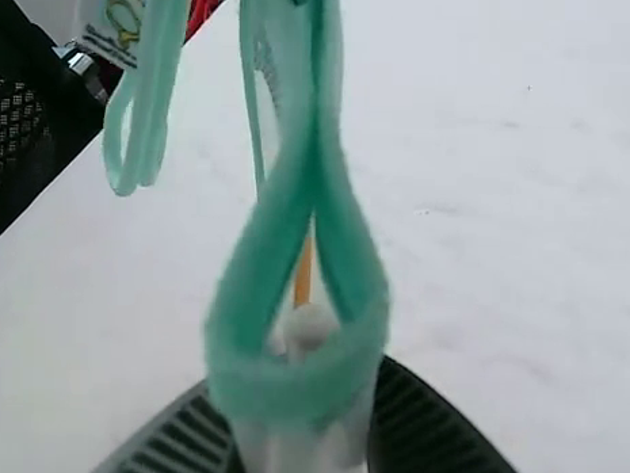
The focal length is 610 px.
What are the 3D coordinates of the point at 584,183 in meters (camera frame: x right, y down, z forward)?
(0.113, -0.022, 0.255)

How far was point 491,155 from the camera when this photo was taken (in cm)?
27.2

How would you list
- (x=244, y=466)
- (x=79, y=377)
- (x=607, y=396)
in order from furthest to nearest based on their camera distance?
(x=79, y=377) → (x=607, y=396) → (x=244, y=466)

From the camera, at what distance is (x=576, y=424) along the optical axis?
0.208 m

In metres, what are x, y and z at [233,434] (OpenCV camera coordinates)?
(-0.014, 0.033, 0.103)

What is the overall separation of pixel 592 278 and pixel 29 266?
27.7cm

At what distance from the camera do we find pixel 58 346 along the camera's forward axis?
0.299 m

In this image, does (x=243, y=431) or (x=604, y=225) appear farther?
(x=604, y=225)

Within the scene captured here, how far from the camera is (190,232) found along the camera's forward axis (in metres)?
0.304

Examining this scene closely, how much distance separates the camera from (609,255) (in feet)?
0.775

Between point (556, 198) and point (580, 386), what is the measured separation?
3.18 inches

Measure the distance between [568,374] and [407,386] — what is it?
12.4cm

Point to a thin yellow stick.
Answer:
[302,267]

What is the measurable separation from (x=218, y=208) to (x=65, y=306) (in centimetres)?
9.1

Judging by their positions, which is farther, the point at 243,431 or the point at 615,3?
the point at 615,3

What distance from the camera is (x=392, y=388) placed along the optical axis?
4.68 inches

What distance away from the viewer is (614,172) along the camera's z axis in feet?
0.832

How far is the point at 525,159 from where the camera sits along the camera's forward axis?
0.876ft
